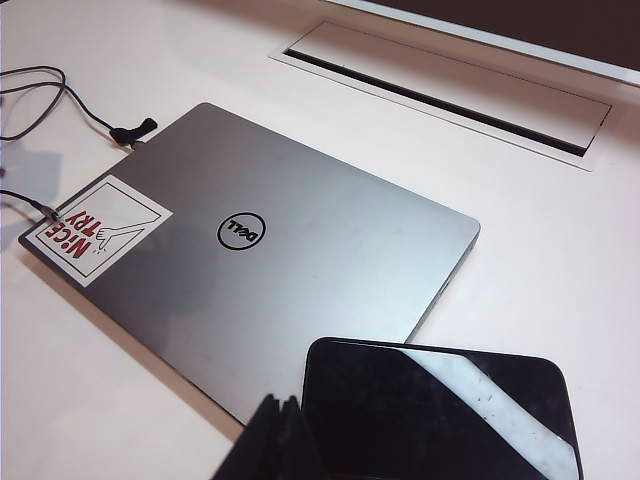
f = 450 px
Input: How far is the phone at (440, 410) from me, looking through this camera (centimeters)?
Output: around 27.3 cm
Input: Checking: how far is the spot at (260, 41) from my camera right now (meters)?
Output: around 0.610 m
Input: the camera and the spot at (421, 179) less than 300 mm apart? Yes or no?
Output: no
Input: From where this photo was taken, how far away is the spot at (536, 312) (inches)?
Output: around 13.2 in
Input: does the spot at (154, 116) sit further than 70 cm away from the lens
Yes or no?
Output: no
